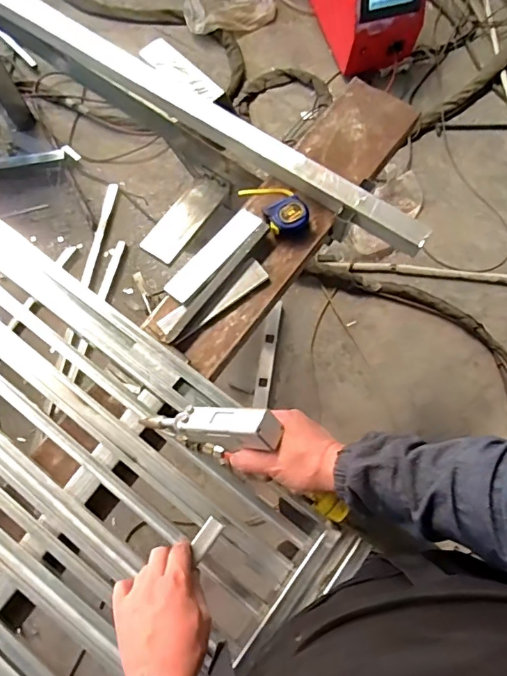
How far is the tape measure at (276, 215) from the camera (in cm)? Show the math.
Opposite edges: (238, 191), (308, 229)
Actual size ~ 13.8 cm
Size in the image = sqrt((308 - 238)**2 + (229 - 191)**2) = 80 px
Focal length ~ 500 px
Depth = focal length * actual size / size in the image = 500 * 13.8 / 80 = 86.2 cm
